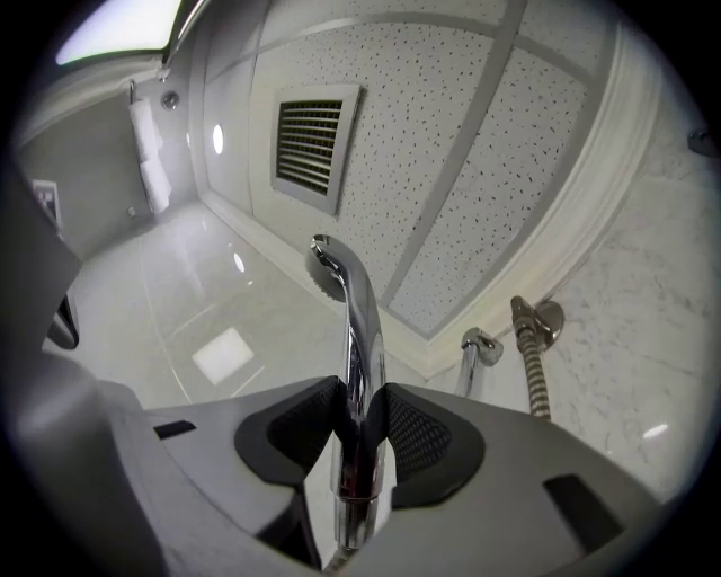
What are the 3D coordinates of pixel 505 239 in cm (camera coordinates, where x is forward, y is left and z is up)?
(21.4, -22.0, 8.3)

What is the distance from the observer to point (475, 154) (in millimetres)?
175

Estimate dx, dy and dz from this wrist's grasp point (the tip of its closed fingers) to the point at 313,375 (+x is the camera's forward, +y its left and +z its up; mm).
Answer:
(241, 104, -131)

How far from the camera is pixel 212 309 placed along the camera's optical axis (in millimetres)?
371

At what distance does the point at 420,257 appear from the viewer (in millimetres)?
315

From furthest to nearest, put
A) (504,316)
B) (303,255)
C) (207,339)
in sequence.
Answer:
(303,255) > (207,339) > (504,316)

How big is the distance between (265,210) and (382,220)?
44.0 centimetres

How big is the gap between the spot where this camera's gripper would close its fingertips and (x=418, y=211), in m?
0.271

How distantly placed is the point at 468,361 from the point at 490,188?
0.815 feet

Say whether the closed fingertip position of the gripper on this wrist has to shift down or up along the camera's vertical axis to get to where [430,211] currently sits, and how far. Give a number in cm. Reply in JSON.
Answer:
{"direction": "up", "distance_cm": 18.9}

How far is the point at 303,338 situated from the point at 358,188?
35.8cm

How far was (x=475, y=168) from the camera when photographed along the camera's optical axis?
0.186m

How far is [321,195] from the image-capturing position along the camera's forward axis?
35.1 cm

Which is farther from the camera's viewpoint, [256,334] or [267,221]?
[267,221]

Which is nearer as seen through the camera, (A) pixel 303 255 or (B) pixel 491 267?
(B) pixel 491 267

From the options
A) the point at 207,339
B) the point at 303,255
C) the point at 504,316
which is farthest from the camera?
the point at 303,255

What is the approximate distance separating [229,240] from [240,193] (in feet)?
0.650

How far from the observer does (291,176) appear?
36.4 centimetres

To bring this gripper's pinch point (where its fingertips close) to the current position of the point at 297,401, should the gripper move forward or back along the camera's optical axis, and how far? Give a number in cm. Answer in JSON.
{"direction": "back", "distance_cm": 3.9}

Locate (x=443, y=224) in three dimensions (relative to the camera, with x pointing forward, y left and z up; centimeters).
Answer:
(25.9, -13.3, 11.4)

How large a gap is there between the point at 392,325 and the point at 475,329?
0.759ft

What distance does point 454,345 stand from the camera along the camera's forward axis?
12.93 inches

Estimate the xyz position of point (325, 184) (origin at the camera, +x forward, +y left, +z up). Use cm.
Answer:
(32.9, 8.4, 23.6)

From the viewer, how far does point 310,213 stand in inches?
15.78

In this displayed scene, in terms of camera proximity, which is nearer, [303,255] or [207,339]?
[207,339]

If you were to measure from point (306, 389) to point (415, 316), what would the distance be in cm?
35.5

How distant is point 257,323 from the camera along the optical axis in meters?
0.387
